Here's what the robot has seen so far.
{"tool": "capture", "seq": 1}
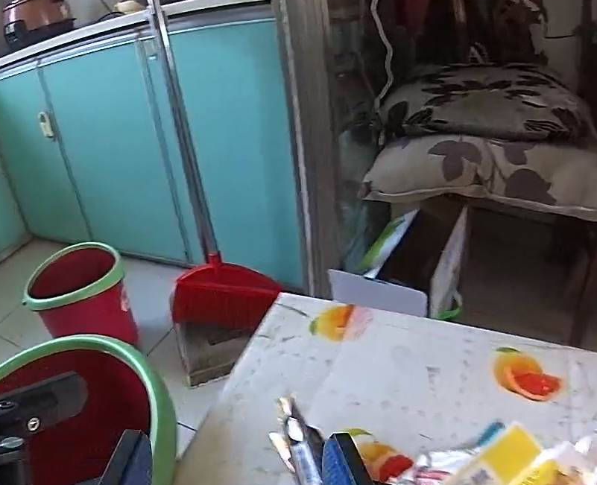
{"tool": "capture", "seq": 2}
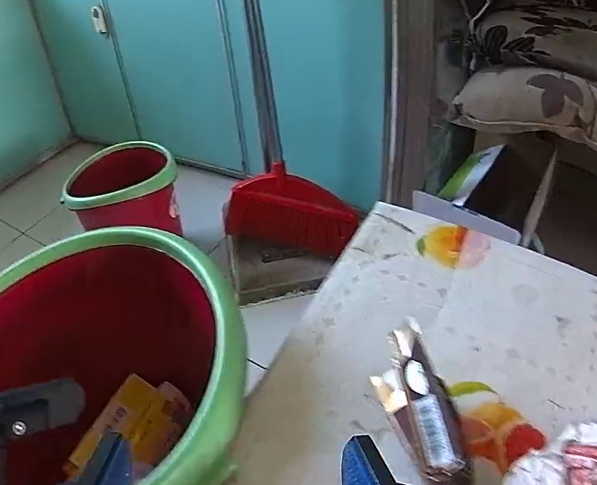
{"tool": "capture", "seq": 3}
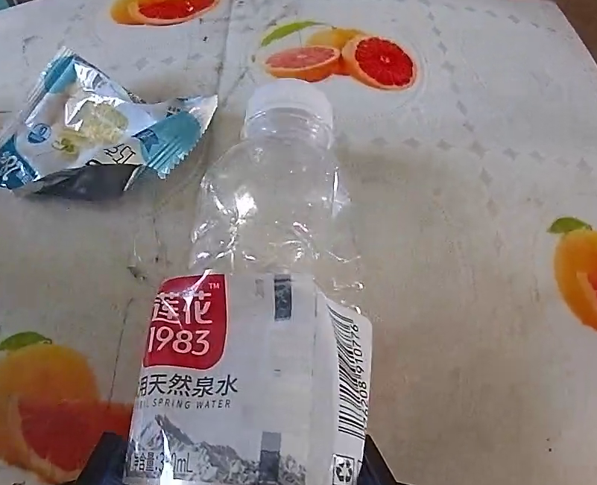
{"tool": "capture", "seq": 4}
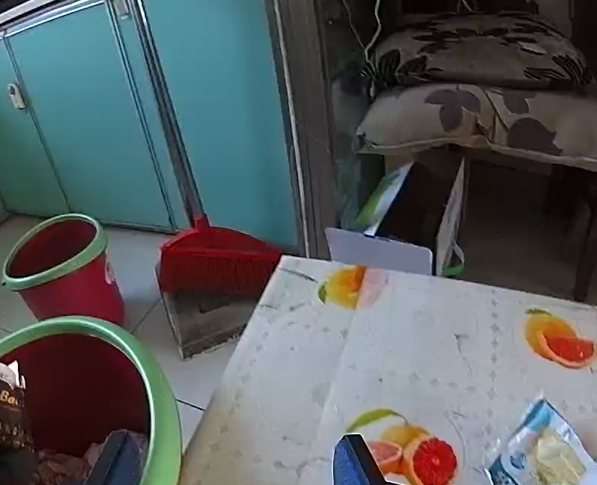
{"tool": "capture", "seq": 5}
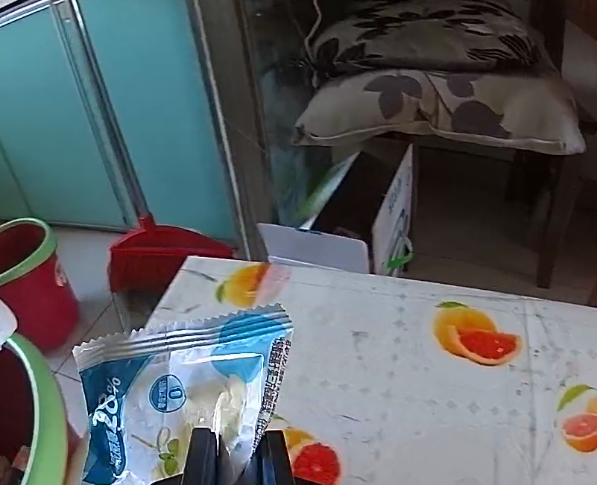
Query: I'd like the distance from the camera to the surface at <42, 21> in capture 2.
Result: 127.9 centimetres.
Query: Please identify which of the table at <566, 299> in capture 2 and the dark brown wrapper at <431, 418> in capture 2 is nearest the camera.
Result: The dark brown wrapper.
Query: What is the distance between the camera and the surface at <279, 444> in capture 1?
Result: 32.6 centimetres.
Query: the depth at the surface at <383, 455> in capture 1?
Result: 31.3 centimetres.
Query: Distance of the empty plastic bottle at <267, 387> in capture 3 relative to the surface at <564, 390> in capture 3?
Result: 12.1 centimetres.
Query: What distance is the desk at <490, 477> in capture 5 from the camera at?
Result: 24.1 centimetres.
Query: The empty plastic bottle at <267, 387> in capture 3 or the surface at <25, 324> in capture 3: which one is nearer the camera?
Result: The empty plastic bottle at <267, 387> in capture 3.
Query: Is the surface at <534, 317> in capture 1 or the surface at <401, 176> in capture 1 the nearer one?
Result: The surface at <401, 176> in capture 1.
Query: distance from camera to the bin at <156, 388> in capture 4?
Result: 28.7 centimetres.
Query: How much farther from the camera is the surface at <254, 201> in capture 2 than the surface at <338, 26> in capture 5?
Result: 12.9 centimetres.
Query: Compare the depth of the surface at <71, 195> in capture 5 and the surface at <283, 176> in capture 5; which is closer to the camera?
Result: The surface at <283, 176> in capture 5.
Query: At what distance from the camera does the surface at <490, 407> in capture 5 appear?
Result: 28.2 centimetres.
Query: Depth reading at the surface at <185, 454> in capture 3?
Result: 9.3 centimetres.
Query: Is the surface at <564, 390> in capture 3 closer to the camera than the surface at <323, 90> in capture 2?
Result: Yes.
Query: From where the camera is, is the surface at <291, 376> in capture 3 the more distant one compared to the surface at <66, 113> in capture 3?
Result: No.
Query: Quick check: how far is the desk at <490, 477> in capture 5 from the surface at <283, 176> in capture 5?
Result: 61.2 centimetres.
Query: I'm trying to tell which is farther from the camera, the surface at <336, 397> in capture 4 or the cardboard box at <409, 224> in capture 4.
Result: The cardboard box at <409, 224> in capture 4.
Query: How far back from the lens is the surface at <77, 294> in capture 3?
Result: 16.4 centimetres.
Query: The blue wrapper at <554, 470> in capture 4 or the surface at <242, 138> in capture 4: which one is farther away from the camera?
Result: The surface at <242, 138> in capture 4.
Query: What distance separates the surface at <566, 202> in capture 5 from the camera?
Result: 87.3 centimetres.
